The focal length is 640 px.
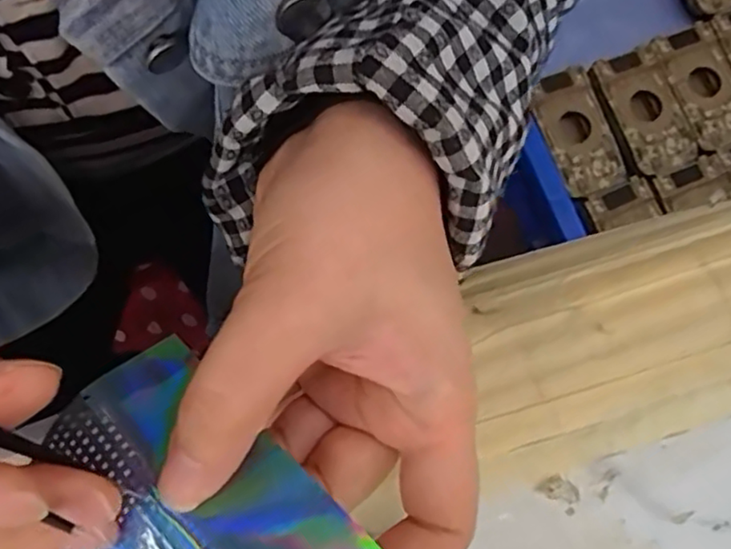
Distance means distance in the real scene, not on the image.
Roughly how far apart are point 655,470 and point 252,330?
156 mm

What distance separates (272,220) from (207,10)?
73mm

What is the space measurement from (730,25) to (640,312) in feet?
1.251

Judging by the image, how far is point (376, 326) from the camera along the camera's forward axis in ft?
0.512

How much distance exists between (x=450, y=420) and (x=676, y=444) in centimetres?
10.7

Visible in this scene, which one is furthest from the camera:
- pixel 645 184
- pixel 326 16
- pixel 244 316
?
pixel 645 184

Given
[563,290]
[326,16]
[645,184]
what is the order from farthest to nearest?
[645,184] → [563,290] → [326,16]

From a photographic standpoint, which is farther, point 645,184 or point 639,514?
point 645,184

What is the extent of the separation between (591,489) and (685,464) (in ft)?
0.110

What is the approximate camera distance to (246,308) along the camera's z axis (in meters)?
0.146

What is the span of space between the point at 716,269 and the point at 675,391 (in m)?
0.047

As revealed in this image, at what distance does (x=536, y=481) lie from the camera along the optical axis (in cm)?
21.9

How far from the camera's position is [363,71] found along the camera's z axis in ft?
0.514

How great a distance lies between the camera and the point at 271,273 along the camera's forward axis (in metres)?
0.148

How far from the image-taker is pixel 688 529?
0.710ft

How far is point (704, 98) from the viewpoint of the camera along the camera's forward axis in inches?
19.19

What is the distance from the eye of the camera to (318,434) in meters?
0.186

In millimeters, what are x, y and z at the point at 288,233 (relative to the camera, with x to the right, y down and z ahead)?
(-18, -9, 151)

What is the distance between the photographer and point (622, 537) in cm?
21.5

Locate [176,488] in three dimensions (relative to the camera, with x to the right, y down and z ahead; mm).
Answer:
(-45, 51, 150)

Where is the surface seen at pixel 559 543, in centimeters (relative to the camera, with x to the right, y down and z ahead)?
(6.5, 9.1, 21.4)

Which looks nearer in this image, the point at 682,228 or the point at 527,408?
the point at 527,408
